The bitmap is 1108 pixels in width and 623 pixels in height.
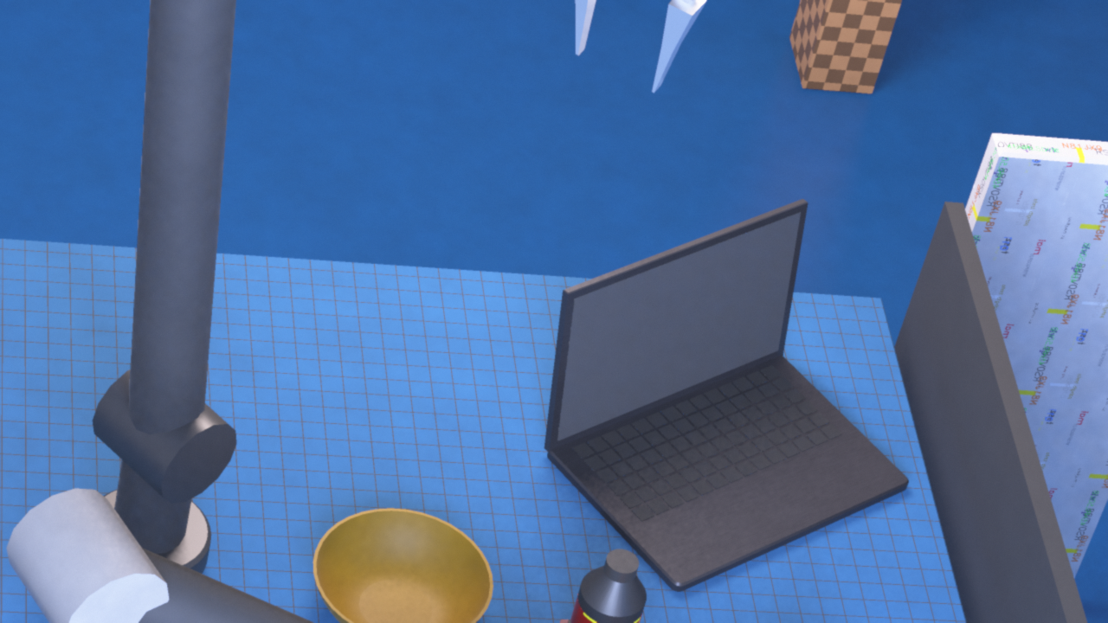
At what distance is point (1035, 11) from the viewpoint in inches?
224.22

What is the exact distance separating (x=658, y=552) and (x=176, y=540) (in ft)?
1.541

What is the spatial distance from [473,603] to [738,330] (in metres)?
0.462

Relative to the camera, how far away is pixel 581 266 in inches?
197.55

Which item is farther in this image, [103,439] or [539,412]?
[539,412]

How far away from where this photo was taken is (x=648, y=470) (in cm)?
344.8

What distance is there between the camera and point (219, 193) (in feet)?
9.612

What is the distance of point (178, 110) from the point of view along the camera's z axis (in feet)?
9.282

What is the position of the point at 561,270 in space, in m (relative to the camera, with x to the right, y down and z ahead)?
(0.010, -0.058, 5.003)

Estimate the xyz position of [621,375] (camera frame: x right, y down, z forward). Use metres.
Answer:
(0.066, 0.063, 3.455)

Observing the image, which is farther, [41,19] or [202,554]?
[41,19]

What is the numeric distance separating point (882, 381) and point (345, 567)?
26.04 inches

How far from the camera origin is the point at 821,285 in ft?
16.693

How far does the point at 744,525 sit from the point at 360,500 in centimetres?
37.3

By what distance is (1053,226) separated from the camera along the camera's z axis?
4187 mm

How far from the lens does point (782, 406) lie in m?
3.554

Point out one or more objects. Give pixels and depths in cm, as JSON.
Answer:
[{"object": "laptop", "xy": [704, 406], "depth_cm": 353.1}]

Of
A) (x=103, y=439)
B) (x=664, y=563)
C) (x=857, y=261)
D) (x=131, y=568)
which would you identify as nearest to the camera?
(x=131, y=568)
